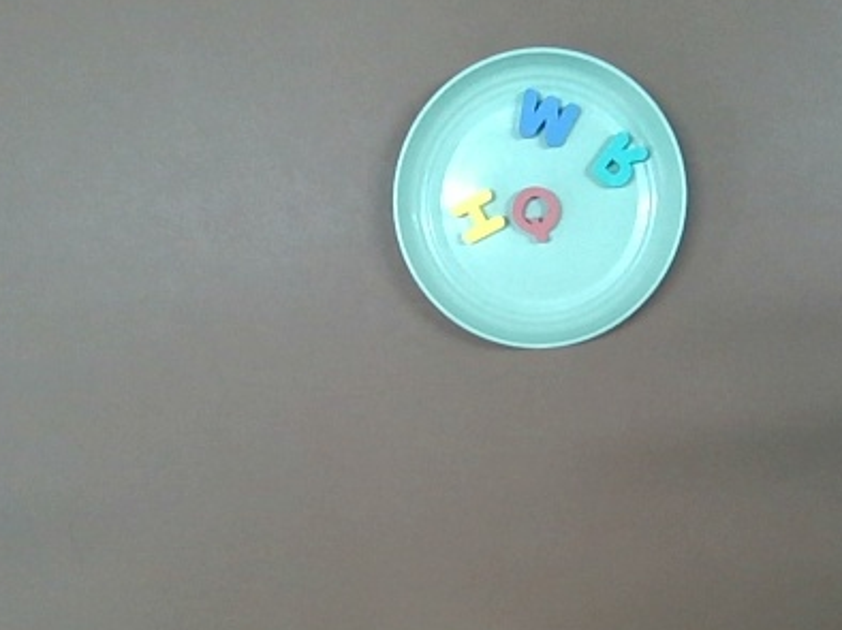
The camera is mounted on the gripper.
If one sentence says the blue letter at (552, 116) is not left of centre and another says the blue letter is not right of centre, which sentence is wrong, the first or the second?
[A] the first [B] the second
B

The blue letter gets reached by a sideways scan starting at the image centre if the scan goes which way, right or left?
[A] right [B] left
A

